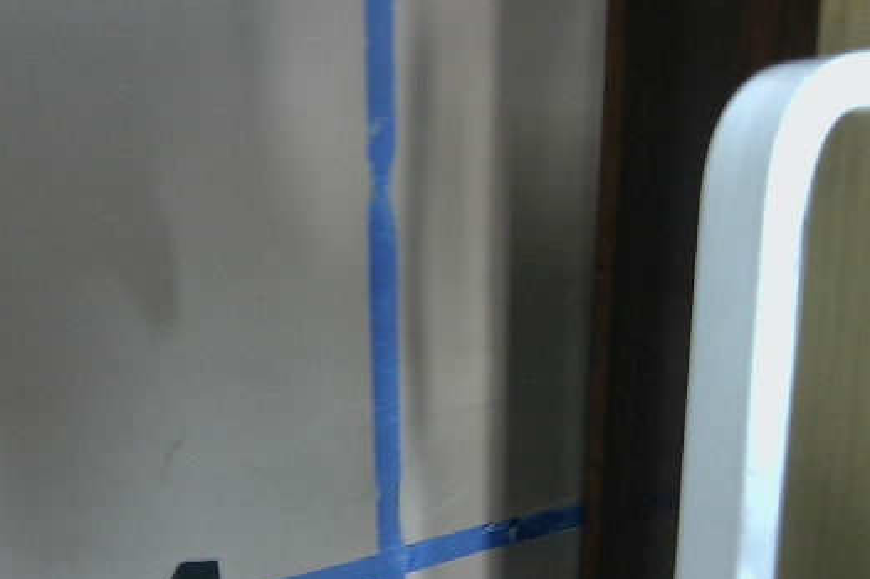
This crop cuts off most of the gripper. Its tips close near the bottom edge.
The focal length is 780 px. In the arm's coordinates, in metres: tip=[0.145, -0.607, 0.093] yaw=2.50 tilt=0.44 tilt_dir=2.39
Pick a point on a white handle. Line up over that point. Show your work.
White handle: pixel (759, 358)
Spot straight below the gripper: (296, 429)
Gap right in the image ≈ 0.042 m
Gap up in the image ≈ 0.049 m
Image right, in the arm's axes = (cos(yaw), sin(yaw)) = (cos(2.50), sin(2.50)) = (-0.801, 0.598)
Image up, in the arm's axes = (-sin(yaw), cos(yaw)) = (-0.598, -0.801)
Move = gap right * image right + gap up * image up = 0.042 * (-0.801, 0.598) + 0.049 * (-0.598, -0.801) = (-0.063, -0.014) m
Goal = tip + move = (0.145, -0.607) + (-0.063, -0.014) = (0.082, -0.621) m
Length of the move = sqrt((-0.063)^2 + (-0.014)^2) = 0.065 m
Lined up before the move (within 0.02 m)? 0.065 >= 0.02, so no
